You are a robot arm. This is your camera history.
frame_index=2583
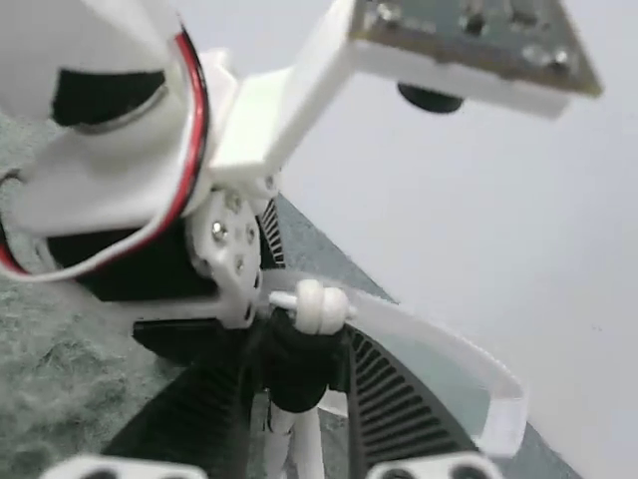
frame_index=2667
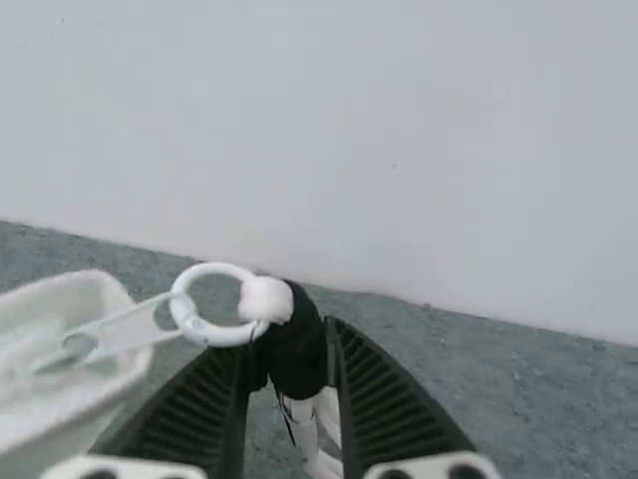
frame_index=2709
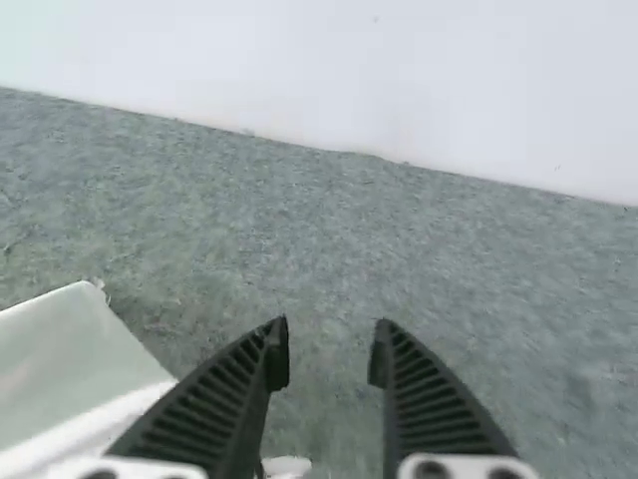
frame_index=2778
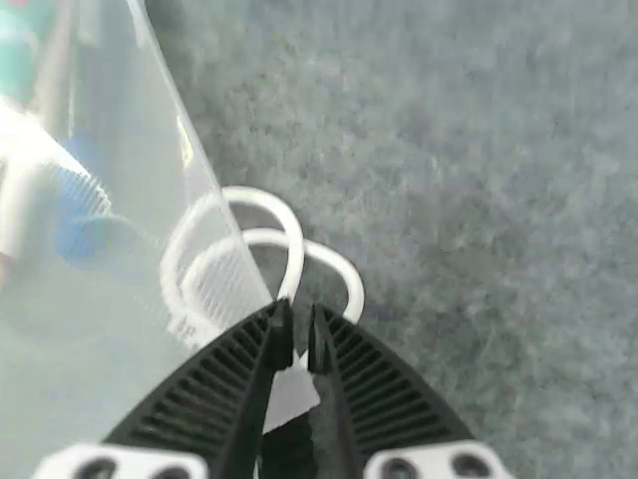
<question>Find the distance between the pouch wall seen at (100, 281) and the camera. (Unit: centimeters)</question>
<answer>The pouch wall seen at (100, 281) sits about 15.3 centimetres away.</answer>
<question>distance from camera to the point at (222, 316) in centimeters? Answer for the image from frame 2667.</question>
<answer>34.5 centimetres or so.</answer>
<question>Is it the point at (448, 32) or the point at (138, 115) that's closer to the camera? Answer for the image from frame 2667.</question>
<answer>The point at (448, 32) is nearer the lens.</answer>
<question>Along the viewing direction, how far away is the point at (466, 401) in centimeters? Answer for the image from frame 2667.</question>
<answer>Somewhere near 32.8 centimetres.</answer>
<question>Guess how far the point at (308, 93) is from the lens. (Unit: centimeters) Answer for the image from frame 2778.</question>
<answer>The point at (308, 93) sits about 19.8 centimetres away.</answer>
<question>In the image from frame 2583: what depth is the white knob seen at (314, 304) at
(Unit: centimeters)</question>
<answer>11.8 centimetres or so.</answer>
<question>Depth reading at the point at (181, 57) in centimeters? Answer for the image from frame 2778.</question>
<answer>That's 19.4 centimetres.</answer>
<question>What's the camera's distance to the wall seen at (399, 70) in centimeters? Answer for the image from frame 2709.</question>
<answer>37.1 centimetres.</answer>
